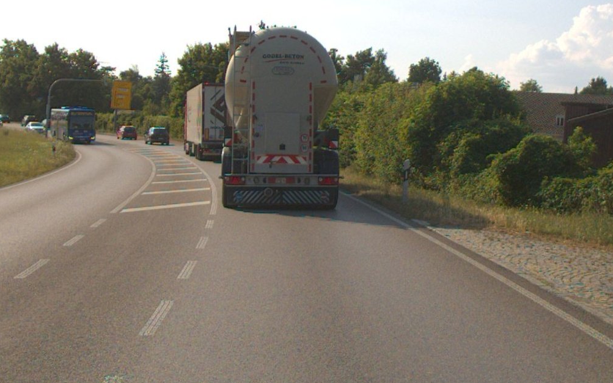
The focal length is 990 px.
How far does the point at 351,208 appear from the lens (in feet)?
71.8

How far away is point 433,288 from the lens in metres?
10.4

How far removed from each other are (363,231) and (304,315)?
802cm

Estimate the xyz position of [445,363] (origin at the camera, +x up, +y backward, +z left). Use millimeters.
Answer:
(-1129, -6845, -959)

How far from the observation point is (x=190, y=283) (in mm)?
10405

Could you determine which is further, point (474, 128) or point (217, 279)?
point (474, 128)

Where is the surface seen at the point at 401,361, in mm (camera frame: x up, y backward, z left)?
(-1130, -6919, -662)

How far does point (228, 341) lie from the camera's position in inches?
293

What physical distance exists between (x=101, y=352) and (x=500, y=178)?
17.6 m

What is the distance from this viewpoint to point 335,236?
51.6ft

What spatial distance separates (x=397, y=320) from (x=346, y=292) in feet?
5.13

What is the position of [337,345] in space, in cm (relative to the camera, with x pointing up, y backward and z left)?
(-111, -756, -24)

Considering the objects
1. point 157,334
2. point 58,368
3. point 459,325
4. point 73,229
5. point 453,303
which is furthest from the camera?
point 73,229

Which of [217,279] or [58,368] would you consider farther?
[217,279]

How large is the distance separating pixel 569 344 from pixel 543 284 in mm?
3316

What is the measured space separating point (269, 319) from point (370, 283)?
238cm

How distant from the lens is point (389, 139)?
33.0 metres

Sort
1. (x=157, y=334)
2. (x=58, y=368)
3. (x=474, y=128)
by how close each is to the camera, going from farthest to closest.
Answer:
1. (x=474, y=128)
2. (x=157, y=334)
3. (x=58, y=368)

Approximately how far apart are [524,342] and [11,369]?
149 inches

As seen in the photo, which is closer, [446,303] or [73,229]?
[446,303]

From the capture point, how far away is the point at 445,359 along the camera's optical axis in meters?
7.13

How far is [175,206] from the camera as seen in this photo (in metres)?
21.5

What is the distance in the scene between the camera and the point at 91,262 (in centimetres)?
1200
